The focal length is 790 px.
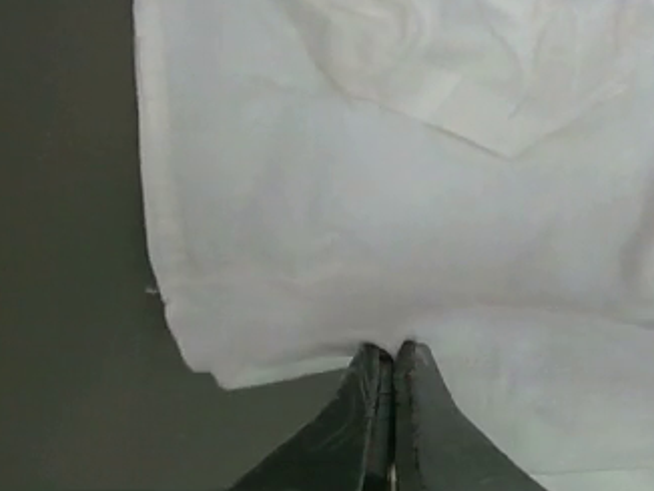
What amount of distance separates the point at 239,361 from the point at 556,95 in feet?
0.533

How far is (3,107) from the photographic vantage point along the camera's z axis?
28.0 centimetres

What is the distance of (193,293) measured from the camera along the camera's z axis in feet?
0.936

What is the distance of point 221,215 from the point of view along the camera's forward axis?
28.9 cm

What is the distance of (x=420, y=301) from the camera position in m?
0.300

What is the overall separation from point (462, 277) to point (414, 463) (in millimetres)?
221

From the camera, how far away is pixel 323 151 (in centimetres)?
29.8

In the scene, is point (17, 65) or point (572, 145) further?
point (572, 145)

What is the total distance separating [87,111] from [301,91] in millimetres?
77

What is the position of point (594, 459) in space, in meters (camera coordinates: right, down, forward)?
(0.107, 0.086, 0.302)

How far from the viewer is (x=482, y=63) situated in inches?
11.91

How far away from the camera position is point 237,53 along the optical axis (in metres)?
0.294

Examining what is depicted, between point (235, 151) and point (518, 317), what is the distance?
0.127 m

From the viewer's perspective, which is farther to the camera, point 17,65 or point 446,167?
point 446,167

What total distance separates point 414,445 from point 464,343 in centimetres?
20.9

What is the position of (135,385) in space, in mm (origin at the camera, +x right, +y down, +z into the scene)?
(-67, 50, 281)

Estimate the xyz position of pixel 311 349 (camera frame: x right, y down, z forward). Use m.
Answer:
(-0.005, 0.039, 0.292)

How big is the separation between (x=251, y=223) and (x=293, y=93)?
0.052 m

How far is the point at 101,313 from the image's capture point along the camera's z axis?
28.1 cm

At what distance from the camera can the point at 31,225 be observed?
0.279 m

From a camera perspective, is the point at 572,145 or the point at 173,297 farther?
the point at 572,145
